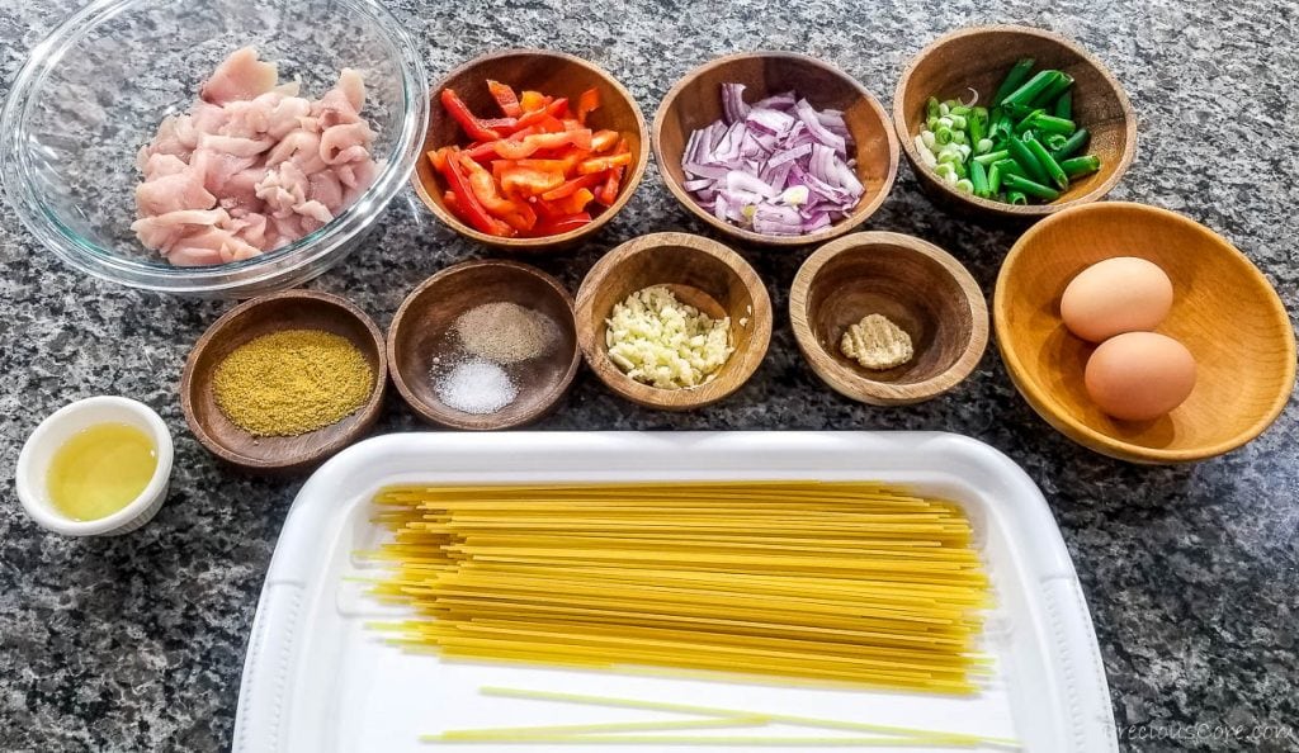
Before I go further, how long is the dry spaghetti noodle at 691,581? It comes to about 0.26 meters.
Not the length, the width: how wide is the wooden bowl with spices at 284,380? Close to 0.10 meters.
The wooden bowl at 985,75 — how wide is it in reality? roughly 0.12 meters
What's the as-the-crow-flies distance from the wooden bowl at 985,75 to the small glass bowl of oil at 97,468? About 0.48 meters.
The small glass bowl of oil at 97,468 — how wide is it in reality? Looks like 0.07 meters.
